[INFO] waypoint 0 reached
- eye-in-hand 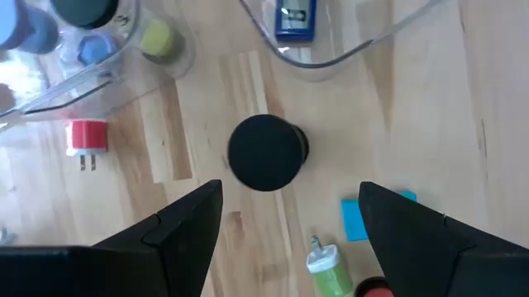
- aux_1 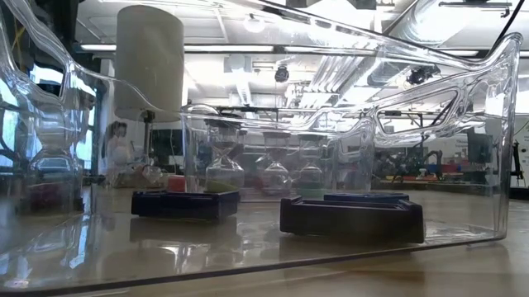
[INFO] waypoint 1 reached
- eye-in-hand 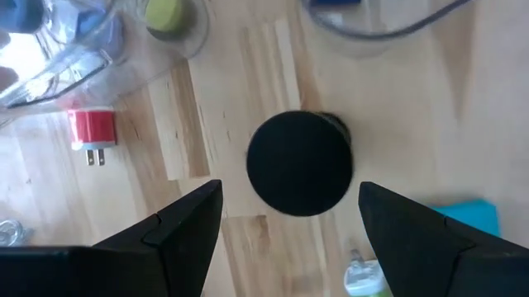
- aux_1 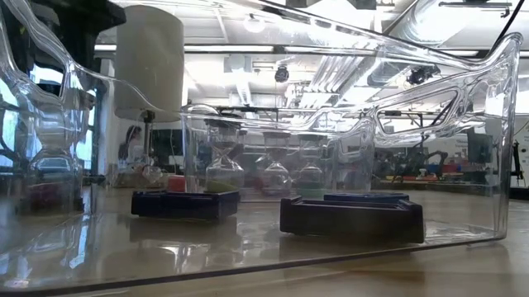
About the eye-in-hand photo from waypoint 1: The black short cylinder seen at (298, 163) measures 4 cm across.
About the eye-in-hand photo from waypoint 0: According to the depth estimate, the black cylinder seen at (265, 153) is 16 cm from the camera.
